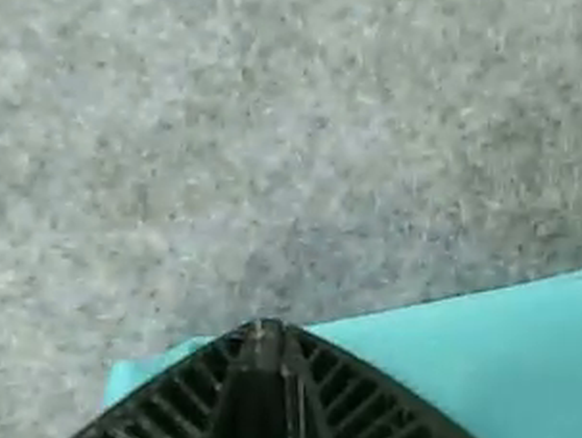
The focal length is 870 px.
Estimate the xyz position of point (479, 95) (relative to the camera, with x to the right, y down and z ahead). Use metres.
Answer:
(0.030, -0.020, 0.138)

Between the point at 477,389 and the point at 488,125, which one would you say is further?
the point at 488,125

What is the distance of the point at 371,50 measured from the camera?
138 mm

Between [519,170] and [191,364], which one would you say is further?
[519,170]

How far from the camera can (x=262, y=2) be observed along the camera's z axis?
0.454ft

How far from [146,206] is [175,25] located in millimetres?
29

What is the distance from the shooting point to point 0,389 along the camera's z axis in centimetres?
13.2

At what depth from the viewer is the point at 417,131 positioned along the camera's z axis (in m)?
0.137

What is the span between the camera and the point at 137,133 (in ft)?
0.446

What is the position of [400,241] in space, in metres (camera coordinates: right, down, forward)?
(0.017, 0.003, 0.136)

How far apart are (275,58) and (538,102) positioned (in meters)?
0.043

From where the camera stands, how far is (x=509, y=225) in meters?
0.137

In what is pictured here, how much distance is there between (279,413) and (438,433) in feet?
0.082

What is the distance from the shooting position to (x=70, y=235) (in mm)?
134

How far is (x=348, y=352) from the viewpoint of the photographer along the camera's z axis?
115 millimetres

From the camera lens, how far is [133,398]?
0.355 feet

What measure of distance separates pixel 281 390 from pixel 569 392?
37 millimetres

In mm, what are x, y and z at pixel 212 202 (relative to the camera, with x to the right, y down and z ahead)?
(-12, -3, 135)

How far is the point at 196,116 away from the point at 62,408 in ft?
0.158

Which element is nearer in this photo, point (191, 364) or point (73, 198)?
point (191, 364)

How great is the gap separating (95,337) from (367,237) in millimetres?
44
